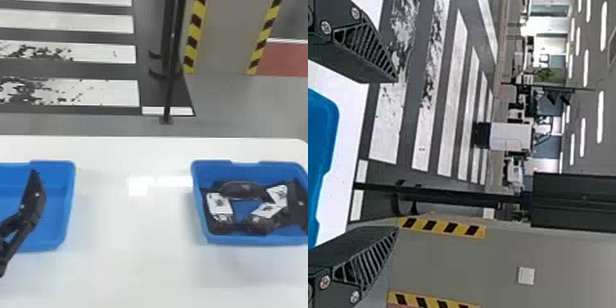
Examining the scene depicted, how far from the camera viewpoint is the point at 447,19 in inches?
134.77

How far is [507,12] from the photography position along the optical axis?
7301 millimetres

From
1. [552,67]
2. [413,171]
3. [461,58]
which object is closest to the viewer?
[413,171]

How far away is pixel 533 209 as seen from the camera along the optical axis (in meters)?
1.637

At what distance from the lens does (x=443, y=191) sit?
1.733m

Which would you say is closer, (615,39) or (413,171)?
(413,171)

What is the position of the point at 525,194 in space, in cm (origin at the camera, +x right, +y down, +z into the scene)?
(37.7, 23.9, 161.5)

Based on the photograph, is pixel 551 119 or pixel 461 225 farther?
pixel 551 119

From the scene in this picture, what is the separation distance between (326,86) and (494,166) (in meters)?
6.868

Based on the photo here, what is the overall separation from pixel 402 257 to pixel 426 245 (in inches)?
9.43

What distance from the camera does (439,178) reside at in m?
3.593

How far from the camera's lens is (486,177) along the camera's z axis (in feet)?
23.064

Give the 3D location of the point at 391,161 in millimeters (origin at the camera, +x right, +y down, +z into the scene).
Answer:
(-576, 59, 2425)

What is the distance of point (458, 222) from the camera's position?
250.6cm

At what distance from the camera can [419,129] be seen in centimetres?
290.2

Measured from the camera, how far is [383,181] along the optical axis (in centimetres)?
231.9

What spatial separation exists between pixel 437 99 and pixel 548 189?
2051 millimetres

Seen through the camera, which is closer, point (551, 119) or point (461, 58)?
point (461, 58)

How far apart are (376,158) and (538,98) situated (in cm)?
852.8

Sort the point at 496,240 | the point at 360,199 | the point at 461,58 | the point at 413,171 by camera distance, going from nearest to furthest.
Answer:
the point at 360,199 < the point at 496,240 < the point at 413,171 < the point at 461,58

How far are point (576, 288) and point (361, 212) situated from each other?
174.2 centimetres

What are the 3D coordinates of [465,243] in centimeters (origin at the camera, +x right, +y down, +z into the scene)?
(3.3, 75.8, 238.2)

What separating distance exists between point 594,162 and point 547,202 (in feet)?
20.806
